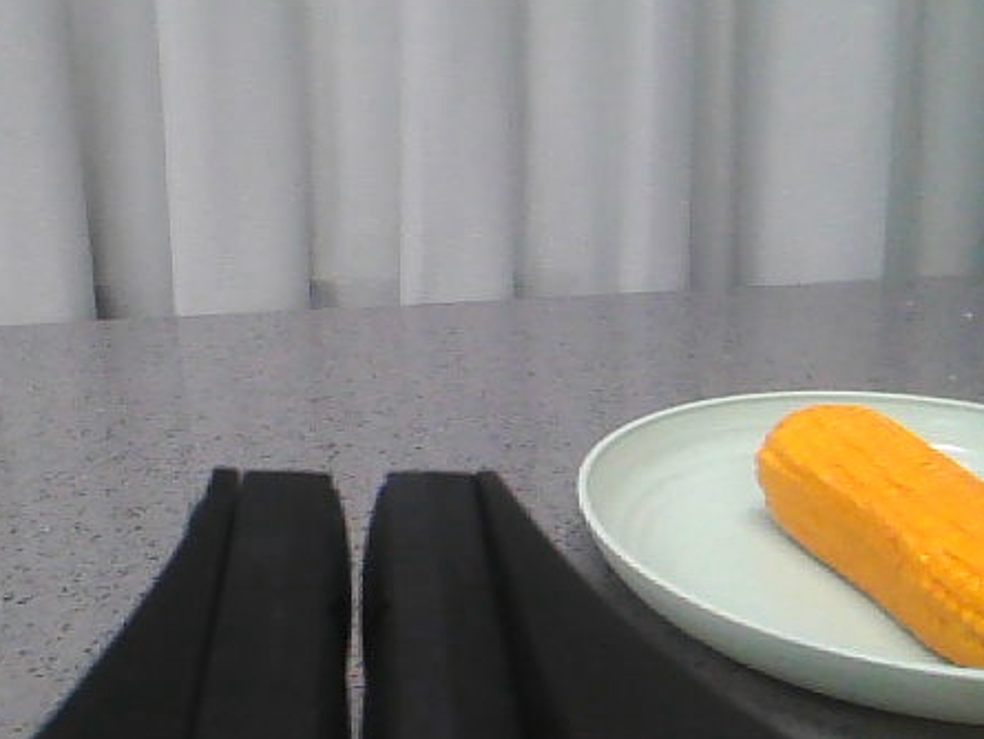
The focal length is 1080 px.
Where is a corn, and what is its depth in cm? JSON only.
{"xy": [965, 565], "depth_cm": 28.7}
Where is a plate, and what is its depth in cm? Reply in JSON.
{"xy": [684, 529], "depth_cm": 37.3}
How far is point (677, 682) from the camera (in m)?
0.074
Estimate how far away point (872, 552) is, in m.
0.316
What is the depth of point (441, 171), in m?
0.701
